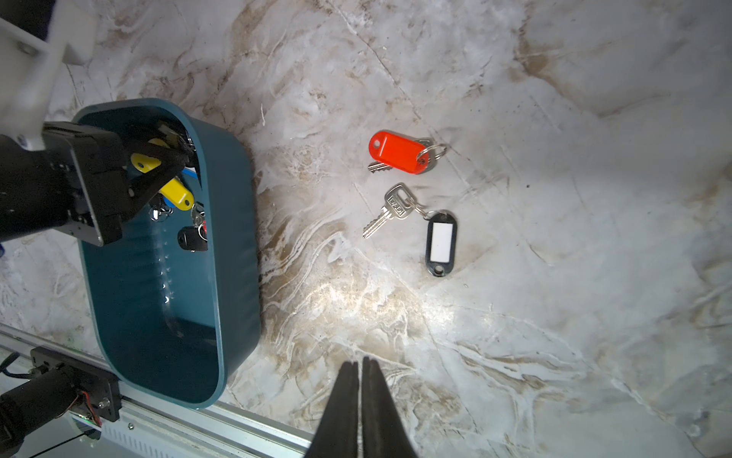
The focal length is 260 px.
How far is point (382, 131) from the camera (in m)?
0.20
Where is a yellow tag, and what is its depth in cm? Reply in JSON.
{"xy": [178, 192], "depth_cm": 26.7}
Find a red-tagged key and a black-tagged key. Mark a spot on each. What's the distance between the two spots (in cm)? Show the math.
Red-tagged key: pixel (397, 152), depth ≈ 20.0 cm
Black-tagged key: pixel (440, 242), depth ≈ 20.2 cm
Difference across the image ≈ 7.4 cm
Depth difference = 20.2 - 20.0 = 0.2 cm
Distance = sqrt(difference across the image^2 + depth difference^2) = sqrt(7.4^2 + 0.2^2) = 7.4 cm
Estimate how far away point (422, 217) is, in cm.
19.9
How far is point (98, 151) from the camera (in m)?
0.16
